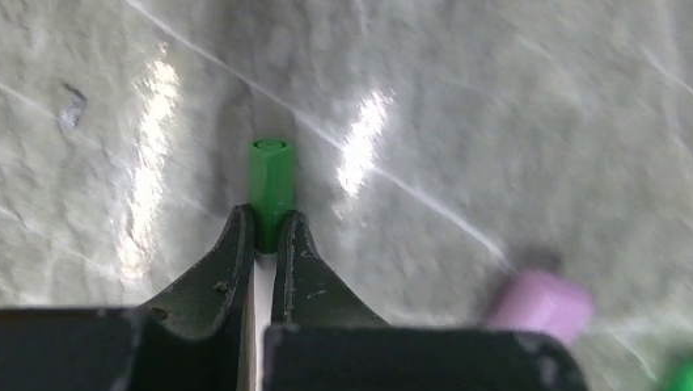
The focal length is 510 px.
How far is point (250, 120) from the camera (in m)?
0.15
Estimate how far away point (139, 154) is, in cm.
14.7
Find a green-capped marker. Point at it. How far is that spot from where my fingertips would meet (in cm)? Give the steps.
Where the fingertips would meet: at (276, 222), depth: about 14.9 cm
Green-capped marker: at (270, 156), depth: about 13.5 cm
Forward = object depth - fingertip depth = 13.5 - 14.9 = -1.4 cm
Right of the fingertips: about -0.1 cm
Down from the fingertips: about -1.9 cm
Total distance = sqrt(forward^2 + right^2 + down^2) = sqrt((-1.4)^2 + (-0.1)^2 + (-1.9)^2) = 2.4 cm
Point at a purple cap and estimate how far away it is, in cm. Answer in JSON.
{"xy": [544, 302], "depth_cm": 15.5}
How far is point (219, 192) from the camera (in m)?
0.15
